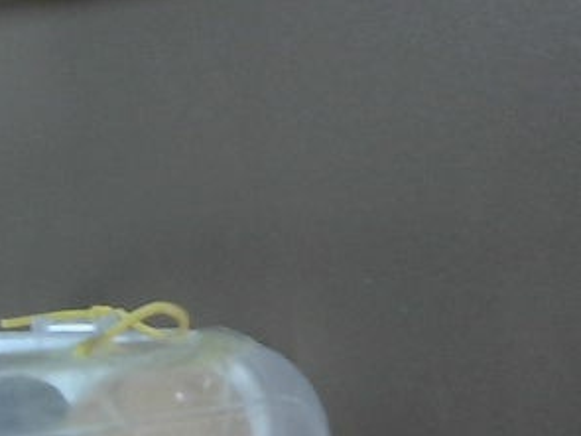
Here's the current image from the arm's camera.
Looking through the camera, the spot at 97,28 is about 26.3 cm away.
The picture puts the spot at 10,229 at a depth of 26.6 cm.
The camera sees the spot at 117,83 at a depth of 26.2 cm.
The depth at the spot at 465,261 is 24.6 cm.
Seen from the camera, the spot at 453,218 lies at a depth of 24.6 cm.
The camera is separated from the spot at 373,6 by 25.1 cm.
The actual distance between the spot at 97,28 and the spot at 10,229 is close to 6.5 cm.
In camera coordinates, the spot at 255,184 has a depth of 25.4 cm.
